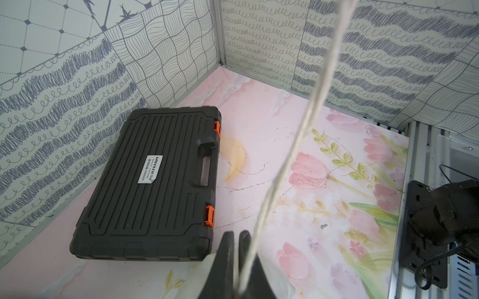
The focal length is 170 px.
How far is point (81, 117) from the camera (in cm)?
42.1
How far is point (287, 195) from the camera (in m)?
0.427
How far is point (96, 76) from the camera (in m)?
0.412
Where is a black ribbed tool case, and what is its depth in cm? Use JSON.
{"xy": [147, 218], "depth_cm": 34.0}
